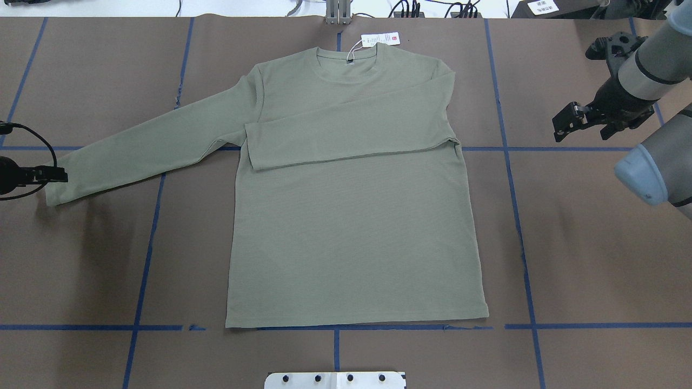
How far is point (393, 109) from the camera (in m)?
0.934
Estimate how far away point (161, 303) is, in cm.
76.7
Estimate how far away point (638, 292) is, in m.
0.793
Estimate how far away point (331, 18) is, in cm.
100.5
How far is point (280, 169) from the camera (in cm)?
87.5
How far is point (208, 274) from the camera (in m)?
0.791
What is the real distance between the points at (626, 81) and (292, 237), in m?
0.650
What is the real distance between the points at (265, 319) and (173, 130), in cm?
49.8
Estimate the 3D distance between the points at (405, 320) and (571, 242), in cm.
40.3
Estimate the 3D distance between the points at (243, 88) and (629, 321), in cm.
99.4
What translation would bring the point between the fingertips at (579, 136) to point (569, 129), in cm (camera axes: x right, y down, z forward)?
-5.0, -0.4, -5.0
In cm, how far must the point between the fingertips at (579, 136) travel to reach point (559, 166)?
17.0
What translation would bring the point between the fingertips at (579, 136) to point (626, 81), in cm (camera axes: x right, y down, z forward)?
-3.7, -5.4, -17.4
